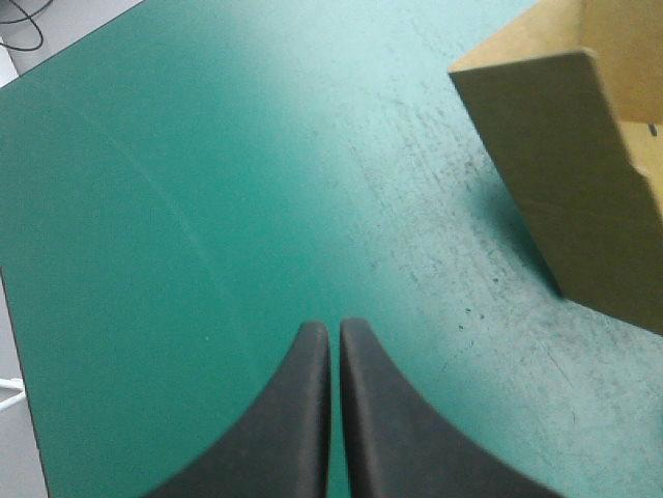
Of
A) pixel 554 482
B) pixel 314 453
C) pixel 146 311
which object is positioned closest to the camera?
pixel 314 453

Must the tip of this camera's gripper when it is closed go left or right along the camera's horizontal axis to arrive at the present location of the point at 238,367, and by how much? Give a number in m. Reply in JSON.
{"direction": "left", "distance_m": 0.072}

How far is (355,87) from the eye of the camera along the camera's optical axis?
0.447 meters

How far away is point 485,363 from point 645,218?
0.165m

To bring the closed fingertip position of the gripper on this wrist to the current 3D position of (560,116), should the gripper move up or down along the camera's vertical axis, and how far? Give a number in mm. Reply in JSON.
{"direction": "up", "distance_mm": 79}

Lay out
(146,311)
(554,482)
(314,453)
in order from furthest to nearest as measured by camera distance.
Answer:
(146,311), (554,482), (314,453)

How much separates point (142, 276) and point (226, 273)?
0.080m

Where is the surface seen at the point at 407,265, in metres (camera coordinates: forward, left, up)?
(0.394, -0.062, -0.032)

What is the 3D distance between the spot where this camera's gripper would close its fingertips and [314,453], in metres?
0.051

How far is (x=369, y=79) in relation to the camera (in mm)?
446

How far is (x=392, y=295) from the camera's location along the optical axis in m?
0.391

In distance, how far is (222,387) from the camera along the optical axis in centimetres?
40.8

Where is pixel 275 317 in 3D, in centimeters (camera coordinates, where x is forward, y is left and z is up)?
(41.1, 4.2, -7.6)

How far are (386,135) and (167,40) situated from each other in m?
0.252

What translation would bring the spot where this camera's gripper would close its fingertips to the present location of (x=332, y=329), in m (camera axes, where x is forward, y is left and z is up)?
(0.276, -0.002, -0.051)

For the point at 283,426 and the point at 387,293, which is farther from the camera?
the point at 387,293

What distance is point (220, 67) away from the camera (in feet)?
1.609

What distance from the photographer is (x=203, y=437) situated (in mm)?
401

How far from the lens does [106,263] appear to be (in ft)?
1.531

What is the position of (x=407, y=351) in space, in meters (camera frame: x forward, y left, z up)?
(0.378, -0.059, -0.094)

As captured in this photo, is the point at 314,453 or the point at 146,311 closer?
the point at 314,453

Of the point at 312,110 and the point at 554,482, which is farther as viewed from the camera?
the point at 312,110

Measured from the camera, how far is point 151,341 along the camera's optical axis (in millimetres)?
434

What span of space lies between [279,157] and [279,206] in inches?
1.81

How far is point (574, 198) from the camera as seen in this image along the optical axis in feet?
0.883

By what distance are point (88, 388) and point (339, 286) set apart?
0.232 meters

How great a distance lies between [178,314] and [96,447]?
0.123 m
